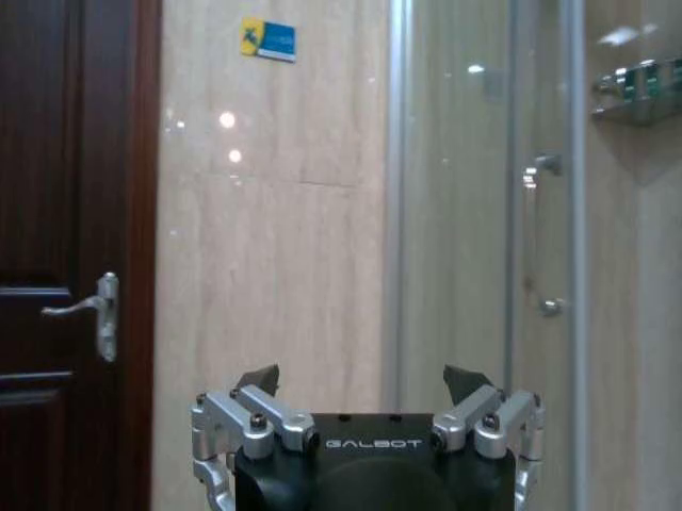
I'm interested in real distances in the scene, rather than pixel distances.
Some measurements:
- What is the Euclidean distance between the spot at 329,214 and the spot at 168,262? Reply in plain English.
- Roughly 35.3 cm in a straight line.
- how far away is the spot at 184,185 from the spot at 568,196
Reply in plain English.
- The distance is about 68.9 cm.
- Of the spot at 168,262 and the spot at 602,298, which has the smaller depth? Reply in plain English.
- The spot at 168,262, I think.
